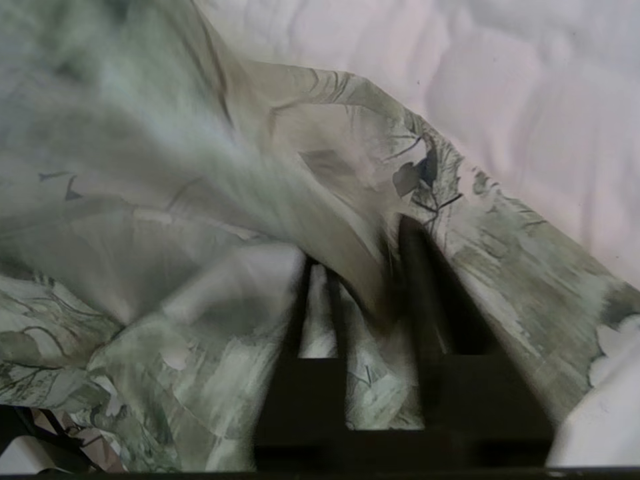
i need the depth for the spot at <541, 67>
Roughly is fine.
Depth: 9 inches.
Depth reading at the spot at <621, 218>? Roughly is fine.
It's 8 inches away.
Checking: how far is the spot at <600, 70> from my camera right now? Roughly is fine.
The spot at <600, 70> sits about 8 inches away.
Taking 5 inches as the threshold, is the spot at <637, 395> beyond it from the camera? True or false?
True.
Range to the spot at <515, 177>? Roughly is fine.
Roughly 9 inches.
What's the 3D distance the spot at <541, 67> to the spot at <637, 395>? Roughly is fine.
About 7 inches apart.
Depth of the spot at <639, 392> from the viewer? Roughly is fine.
Looks like 7 inches.
